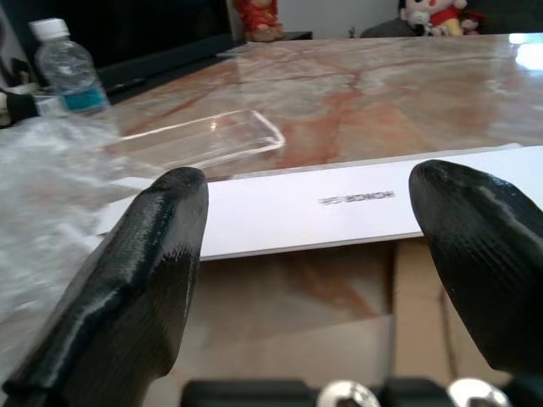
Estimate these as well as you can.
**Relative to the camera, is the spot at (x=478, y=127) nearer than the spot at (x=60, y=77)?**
yes

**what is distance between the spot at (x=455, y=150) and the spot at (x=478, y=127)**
5.6cm

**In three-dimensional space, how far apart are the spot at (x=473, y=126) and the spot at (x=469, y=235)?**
31.0cm

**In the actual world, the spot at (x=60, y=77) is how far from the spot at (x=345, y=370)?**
40.9cm

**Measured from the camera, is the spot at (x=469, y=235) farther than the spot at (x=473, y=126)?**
no

